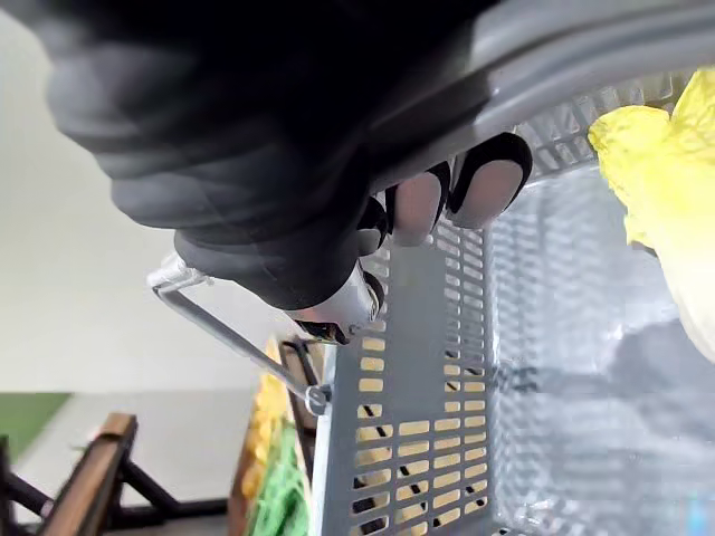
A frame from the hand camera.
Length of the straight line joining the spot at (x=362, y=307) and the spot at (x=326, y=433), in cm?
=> Best guess: 13.0 centimetres.
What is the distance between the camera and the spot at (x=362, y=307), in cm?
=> Maybe 11.9 centimetres.
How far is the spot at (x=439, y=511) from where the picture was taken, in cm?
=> Somewhere near 24.6 centimetres.
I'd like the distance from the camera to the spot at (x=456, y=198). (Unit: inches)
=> I'd say 4.1 inches.
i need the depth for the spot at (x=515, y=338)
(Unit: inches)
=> Roughly 12.2 inches.
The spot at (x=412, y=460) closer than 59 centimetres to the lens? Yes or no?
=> yes
